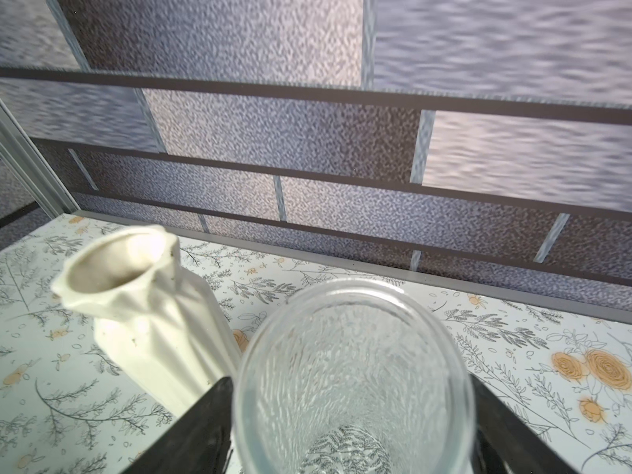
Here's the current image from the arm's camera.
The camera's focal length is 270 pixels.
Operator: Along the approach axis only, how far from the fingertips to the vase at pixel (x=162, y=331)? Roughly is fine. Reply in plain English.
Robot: The fingertips would draw level with the vase at pixel (x=162, y=331) after a forward move of 4 centimetres.
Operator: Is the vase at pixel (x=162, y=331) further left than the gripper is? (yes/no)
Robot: yes
